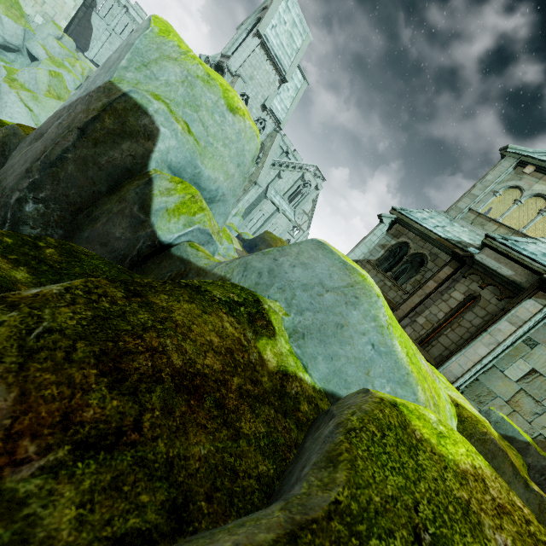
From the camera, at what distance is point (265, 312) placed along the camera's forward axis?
6.92 ft

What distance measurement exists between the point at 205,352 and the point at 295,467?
1.89 feet

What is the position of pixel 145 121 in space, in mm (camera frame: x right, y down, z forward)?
(-1473, -1749, 3152)

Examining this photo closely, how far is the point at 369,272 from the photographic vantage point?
13602 millimetres

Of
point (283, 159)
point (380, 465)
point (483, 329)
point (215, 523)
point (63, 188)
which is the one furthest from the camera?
point (283, 159)

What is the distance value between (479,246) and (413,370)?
12373 millimetres

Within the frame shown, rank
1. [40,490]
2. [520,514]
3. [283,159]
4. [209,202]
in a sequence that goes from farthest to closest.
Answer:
[283,159] > [209,202] > [520,514] > [40,490]

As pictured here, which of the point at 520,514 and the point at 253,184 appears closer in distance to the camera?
the point at 520,514

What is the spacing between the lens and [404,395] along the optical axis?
77.0 inches

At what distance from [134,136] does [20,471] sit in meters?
3.42

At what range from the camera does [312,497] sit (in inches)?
26.8

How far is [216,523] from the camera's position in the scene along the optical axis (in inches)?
28.2

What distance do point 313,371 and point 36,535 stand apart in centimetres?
173

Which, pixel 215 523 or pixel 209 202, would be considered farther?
pixel 209 202

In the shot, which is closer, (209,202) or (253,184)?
(209,202)

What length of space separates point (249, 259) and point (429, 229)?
40.3ft

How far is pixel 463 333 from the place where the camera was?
874cm

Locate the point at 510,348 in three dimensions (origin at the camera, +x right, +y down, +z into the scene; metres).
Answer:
(6.76, 2.15, 7.77)

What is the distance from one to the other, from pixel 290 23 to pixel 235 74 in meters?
8.05

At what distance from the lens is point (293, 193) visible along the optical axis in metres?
43.2

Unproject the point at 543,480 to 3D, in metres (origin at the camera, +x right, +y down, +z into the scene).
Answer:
(4.00, 3.06, 4.03)

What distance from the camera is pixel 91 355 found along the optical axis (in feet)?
2.75

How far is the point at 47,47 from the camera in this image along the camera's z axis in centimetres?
3347
